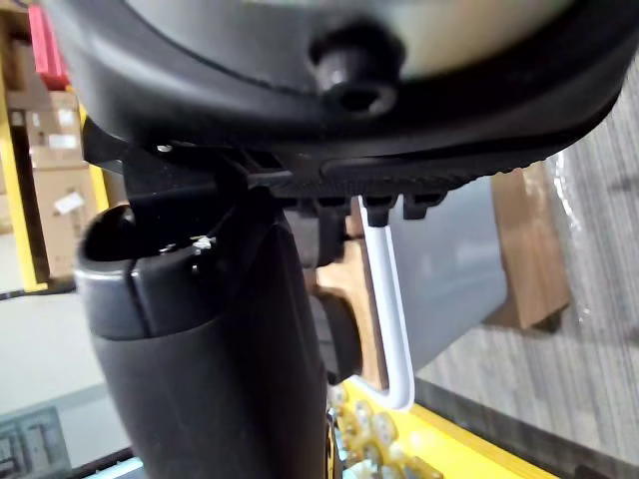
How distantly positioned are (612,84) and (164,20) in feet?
0.261

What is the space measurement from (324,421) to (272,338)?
0.128ft

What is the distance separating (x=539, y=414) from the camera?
32.14 inches

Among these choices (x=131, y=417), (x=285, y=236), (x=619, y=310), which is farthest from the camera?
(x=619, y=310)

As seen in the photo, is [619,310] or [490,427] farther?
[490,427]

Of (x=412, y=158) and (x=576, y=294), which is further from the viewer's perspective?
(x=576, y=294)

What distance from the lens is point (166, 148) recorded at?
2.45 inches

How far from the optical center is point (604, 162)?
1.863 feet

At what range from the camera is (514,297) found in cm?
68.0

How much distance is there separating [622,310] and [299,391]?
814 millimetres

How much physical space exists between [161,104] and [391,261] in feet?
1.304

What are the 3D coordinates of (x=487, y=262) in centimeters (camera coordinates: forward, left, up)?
(61.2, -32.9, -3.9)

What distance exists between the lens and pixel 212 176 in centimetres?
6.0

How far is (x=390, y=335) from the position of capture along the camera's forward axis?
446 millimetres

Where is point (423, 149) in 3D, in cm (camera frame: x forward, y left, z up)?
(6.1, -2.0, 1.9)

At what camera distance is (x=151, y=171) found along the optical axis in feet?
0.198

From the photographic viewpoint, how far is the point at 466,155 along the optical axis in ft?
0.215

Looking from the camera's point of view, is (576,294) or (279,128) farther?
(576,294)

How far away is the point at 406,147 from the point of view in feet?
0.197

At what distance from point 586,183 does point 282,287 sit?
76.3 cm

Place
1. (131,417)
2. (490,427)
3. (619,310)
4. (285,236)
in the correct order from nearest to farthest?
(131,417) < (285,236) < (619,310) < (490,427)

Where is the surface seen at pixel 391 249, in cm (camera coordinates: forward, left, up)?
(42.4, -9.3, -0.9)

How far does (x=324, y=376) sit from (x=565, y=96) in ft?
0.307
